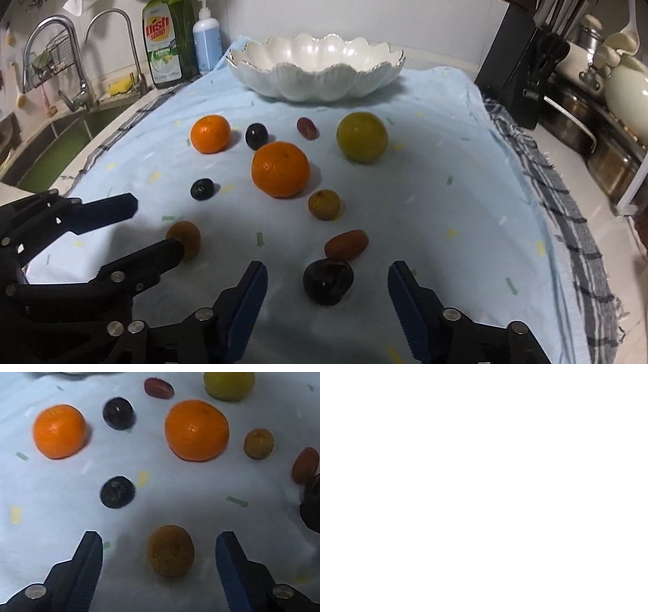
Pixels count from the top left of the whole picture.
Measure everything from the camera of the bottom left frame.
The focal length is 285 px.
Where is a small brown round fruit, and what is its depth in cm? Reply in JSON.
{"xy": [170, 550], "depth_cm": 13.6}
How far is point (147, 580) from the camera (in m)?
0.142
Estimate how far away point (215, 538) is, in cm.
15.9
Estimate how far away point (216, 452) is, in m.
0.197
